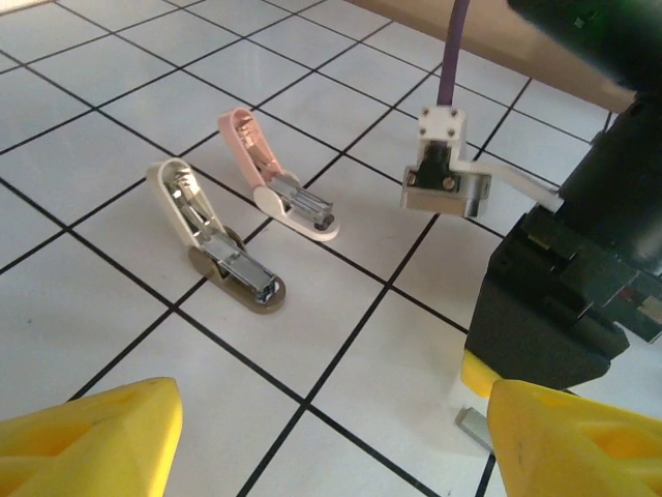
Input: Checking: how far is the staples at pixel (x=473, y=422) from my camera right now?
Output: Approx. 23.1 centimeters
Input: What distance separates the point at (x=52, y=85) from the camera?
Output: Approx. 37.3 centimeters
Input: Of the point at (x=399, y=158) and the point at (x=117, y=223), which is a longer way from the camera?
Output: The point at (x=399, y=158)
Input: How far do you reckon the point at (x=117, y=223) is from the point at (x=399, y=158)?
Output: Approx. 23.9 centimeters
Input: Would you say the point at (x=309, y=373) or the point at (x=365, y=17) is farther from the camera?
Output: The point at (x=365, y=17)
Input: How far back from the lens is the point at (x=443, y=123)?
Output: Approx. 19.0 centimeters
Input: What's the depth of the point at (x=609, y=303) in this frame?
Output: Approx. 16.0 centimeters
